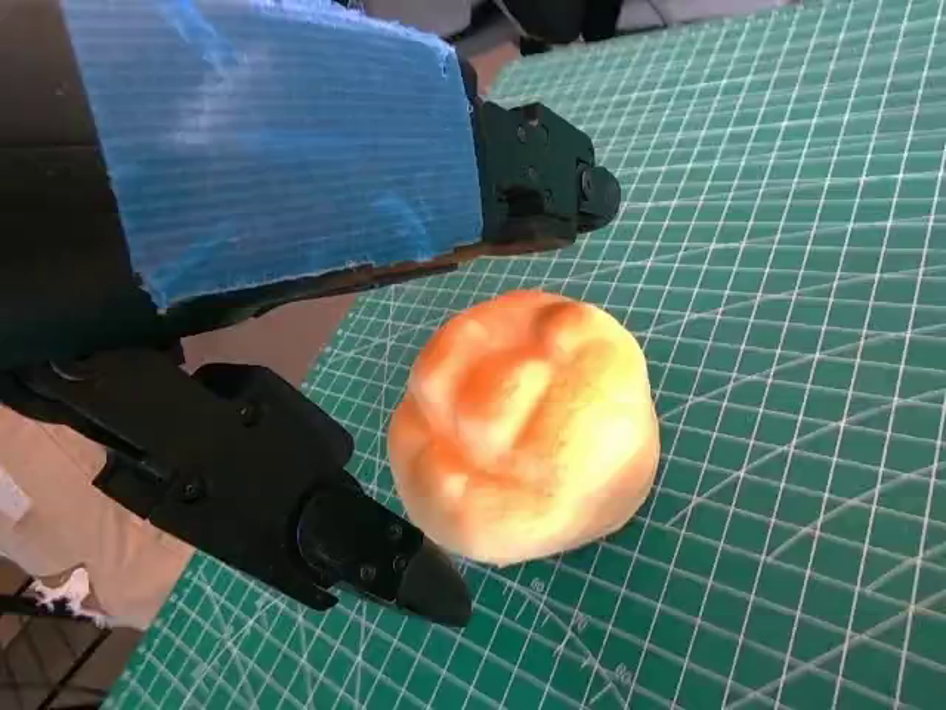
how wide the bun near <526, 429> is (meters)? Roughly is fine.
Probably around 0.07 meters.
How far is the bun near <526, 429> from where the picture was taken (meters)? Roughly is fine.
It's 0.14 meters away.
